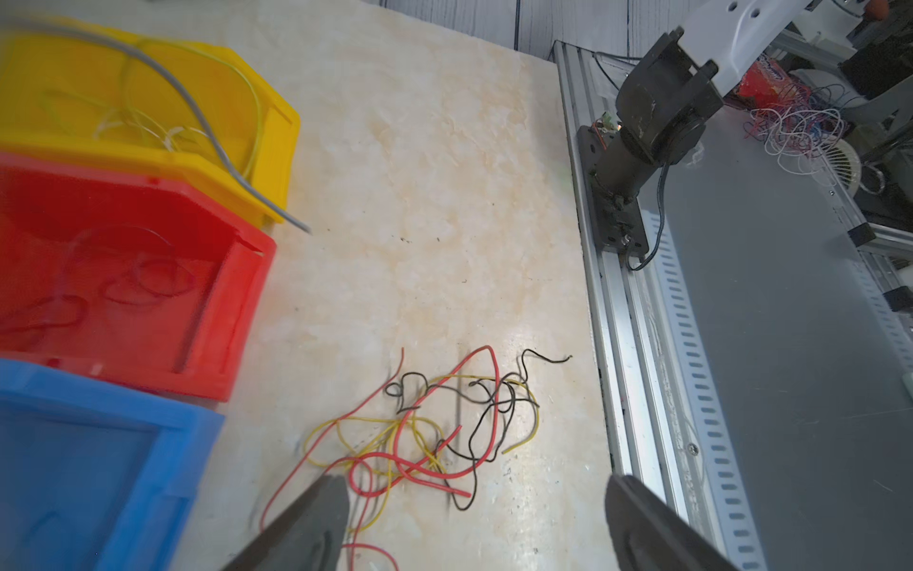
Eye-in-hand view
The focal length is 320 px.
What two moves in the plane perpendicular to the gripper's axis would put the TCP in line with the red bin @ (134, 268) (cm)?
left by 25.2cm / up by 0.1cm
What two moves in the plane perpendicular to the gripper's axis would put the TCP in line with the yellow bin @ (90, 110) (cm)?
left by 31.2cm / up by 10.2cm
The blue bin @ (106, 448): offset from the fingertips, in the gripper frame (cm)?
left by 22.5cm / down by 7.6cm / forward by 7.6cm
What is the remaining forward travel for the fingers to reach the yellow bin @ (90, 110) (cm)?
around 24.2cm
